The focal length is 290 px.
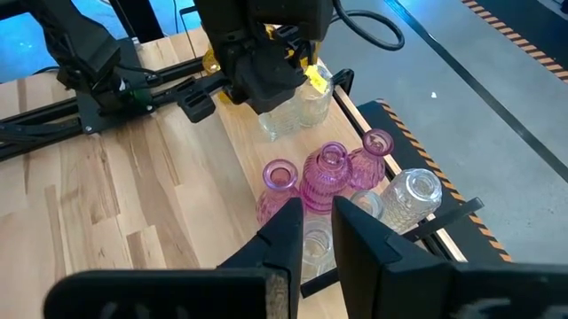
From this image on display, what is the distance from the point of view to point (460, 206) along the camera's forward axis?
284mm

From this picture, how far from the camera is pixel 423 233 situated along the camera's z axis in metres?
0.27

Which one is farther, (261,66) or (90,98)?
(90,98)

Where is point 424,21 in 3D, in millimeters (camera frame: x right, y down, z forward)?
(947, -971, 2008)

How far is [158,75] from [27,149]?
255 mm

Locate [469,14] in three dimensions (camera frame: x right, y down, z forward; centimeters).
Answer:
(128.9, -104.6, 205.1)

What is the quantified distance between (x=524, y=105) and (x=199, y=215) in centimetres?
199.8

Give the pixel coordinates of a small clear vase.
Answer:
(317,248)

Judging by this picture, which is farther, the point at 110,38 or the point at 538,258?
the point at 538,258

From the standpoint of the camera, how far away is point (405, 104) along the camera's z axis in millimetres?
1667

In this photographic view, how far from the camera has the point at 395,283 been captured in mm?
54

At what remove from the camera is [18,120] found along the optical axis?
0.51 meters

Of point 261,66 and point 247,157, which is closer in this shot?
point 261,66

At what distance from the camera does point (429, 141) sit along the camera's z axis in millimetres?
1548

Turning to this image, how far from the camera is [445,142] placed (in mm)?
1550

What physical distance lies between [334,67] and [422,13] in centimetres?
86.9

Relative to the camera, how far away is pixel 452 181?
1440 millimetres

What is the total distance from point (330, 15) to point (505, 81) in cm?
202.3
